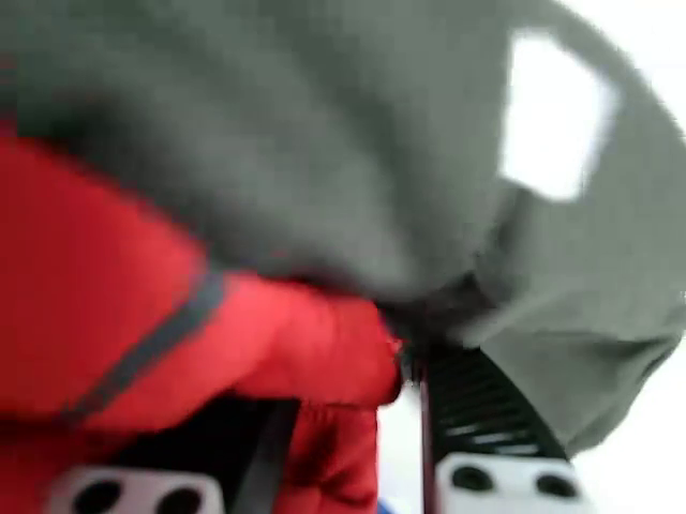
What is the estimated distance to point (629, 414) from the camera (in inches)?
6.45

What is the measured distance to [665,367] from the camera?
0.157m

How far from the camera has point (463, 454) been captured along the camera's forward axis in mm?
85

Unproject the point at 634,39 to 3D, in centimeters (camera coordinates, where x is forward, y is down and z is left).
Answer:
(11.5, -5.2, -6.9)

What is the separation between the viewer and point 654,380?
15.9 cm

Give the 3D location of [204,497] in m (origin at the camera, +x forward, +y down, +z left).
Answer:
(0.073, 0.036, 0.021)

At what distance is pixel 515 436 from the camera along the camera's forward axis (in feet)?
0.294

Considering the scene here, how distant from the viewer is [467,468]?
0.081 metres

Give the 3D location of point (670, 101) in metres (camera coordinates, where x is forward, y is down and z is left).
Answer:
(0.121, -0.039, -0.082)

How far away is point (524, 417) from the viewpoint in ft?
0.310

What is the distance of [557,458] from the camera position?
3.28 inches

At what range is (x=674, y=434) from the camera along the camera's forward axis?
0.546ft
